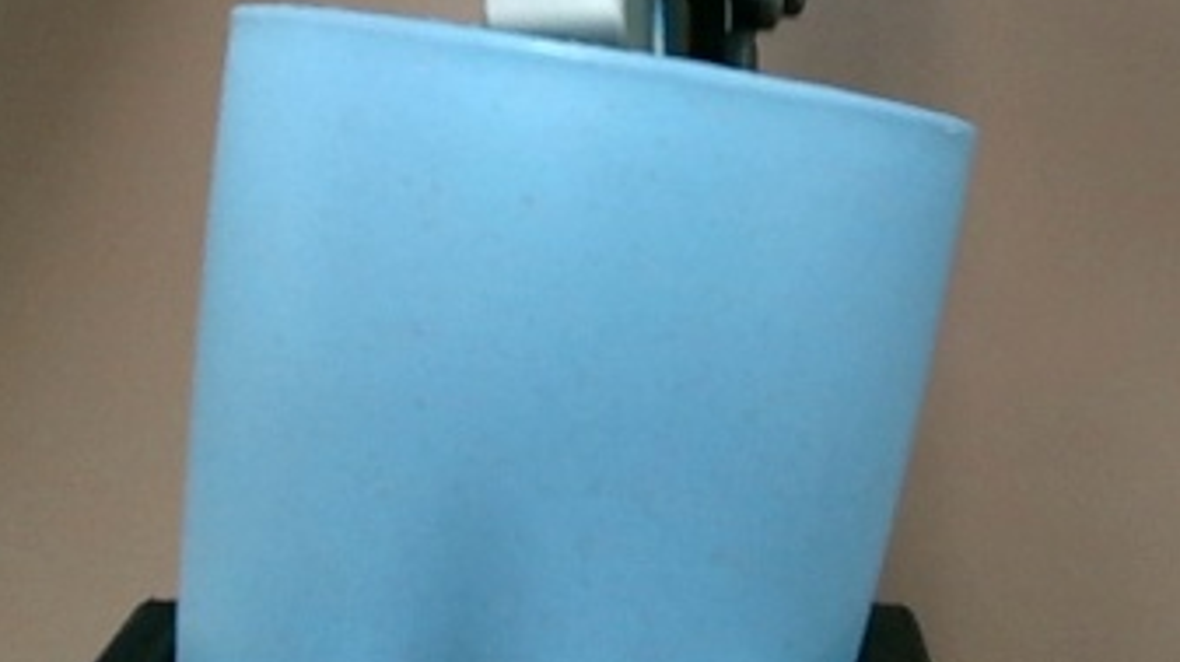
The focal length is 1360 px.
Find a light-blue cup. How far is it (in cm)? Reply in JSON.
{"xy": [572, 320], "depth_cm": 15.3}
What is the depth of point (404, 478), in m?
0.159
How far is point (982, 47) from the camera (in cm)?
65.2
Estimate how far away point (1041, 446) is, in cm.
53.8
